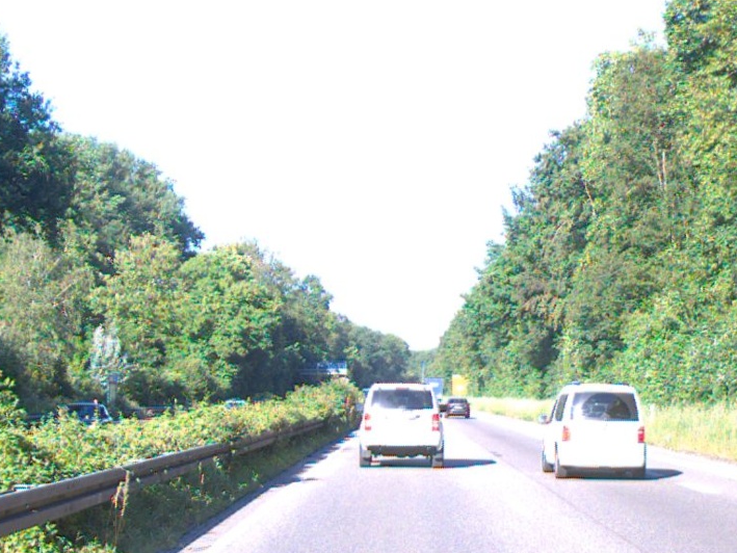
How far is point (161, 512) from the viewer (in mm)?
18575

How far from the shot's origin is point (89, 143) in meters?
64.9

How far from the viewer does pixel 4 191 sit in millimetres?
61881

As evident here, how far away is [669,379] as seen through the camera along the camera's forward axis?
6937 centimetres

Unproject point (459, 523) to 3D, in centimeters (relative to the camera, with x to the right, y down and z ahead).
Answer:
(112, 288, 2043)

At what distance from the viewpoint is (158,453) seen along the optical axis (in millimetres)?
22308

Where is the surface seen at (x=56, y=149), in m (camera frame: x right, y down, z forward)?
(-11.95, -4.63, 65.48)

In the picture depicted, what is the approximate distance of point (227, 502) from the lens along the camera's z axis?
22.6m

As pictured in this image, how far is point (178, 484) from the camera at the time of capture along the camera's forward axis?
71.6ft

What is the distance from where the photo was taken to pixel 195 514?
67.3 ft

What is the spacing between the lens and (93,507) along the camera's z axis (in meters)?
15.8

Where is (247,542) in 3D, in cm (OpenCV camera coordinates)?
(-126, 264, 1744)
